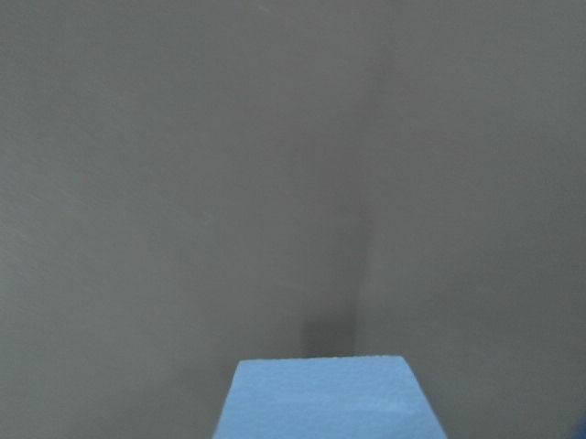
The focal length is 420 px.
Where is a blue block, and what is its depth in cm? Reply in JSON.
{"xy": [344, 406], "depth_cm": 11.6}
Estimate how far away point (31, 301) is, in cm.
18.0
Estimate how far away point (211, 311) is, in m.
0.18
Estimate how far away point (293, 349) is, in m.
0.18
